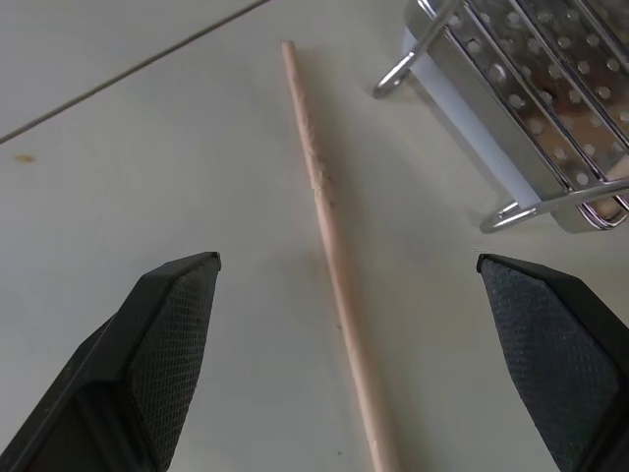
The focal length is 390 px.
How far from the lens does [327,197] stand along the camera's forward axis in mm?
126

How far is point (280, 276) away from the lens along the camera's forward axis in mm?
121

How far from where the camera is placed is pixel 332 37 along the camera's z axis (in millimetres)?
133

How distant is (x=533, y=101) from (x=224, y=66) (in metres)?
0.10

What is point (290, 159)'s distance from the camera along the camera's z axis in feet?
0.42

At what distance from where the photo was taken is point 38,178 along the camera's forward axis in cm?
12.2

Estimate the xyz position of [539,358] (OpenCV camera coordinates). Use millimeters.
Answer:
(44, 23, 75)

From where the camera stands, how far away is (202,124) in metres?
0.13

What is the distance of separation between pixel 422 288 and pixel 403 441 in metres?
0.05

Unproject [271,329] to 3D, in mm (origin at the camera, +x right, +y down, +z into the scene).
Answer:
(-12, 27, 118)

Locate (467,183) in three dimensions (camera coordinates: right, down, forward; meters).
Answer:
(0.053, -0.019, 0.132)

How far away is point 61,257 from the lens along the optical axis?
118 mm

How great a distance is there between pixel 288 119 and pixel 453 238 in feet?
0.22

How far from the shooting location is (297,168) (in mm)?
127

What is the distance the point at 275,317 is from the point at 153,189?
0.06 meters

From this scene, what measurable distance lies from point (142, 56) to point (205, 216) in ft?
0.20

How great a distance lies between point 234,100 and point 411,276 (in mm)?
82

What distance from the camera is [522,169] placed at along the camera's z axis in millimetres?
128
